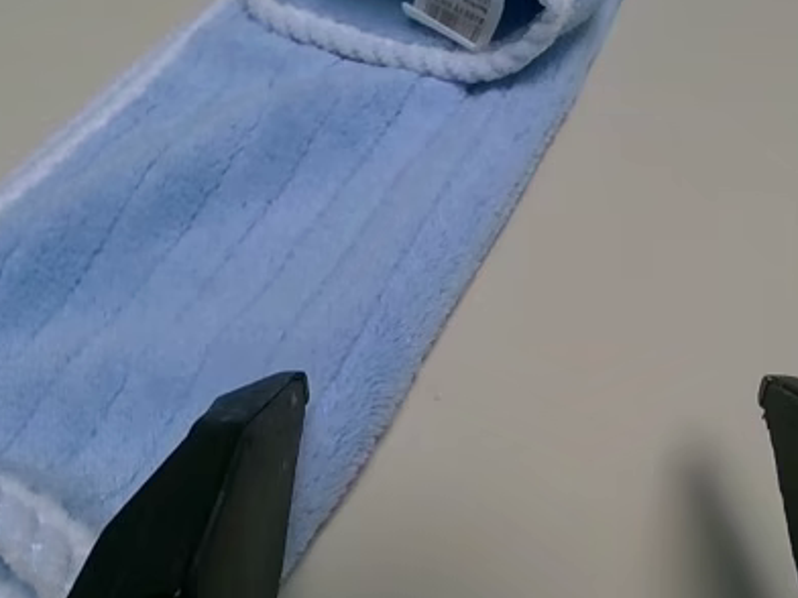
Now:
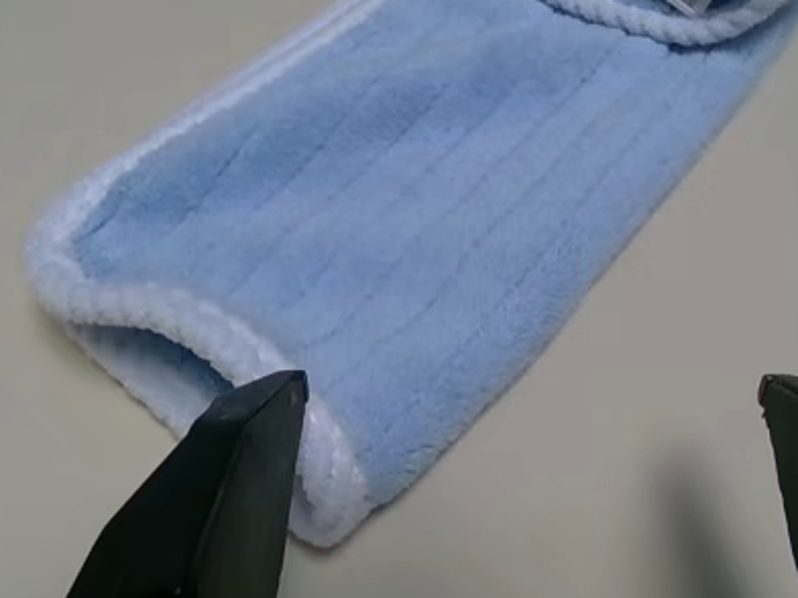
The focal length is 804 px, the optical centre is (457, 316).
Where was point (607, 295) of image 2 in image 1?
[449, 349]
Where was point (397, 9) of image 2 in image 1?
[176, 75]
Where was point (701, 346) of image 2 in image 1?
[554, 387]
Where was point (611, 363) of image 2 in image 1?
[462, 423]
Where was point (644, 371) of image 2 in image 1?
[497, 425]
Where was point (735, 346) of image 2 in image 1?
[590, 381]
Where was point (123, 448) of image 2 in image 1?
out of view
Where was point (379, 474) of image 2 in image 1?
out of view
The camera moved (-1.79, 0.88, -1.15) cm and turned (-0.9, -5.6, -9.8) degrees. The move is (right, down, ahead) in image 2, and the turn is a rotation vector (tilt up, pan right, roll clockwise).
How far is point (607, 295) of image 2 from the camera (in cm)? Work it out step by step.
In image 1: (449, 349)
Lens distortion: small
Corrected for the turn = (449, 349) rotated by (0.9, 5.6, 9.8) degrees = (523, 341)
Disparity in x = 523 - 607 = -84 px
Pixels from centre = 523 - 457 = 66 px
Depth = (focal length * move right - pixels from centre * move ahead) / disparity = (804 * (-1.79) - 66 * (-1.15)) / (-84) = (-1439.16 - (-75.9)) / (-84) = -1363.26 / (-84) = 16.2 cm
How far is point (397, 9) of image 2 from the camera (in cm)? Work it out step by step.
In image 1: (176, 75)
Lens distortion: small
Corrected for the turn = (176, 75) rotated by (0.9, 5.6, 9.8) degrees = (305, 31)
Disparity in x = 305 - 397 = -92 px
Pixels from centre = 305 - 457 = -152 px
Depth = (focal length * move right - pixels from centre * move ahead) / disparity = (804 * (-1.79) - (-152) * (-1.15)) / (-92) = (-1439.16 - 174.8) / (-92) = -1613.96 / (-92) = 17.5 cm
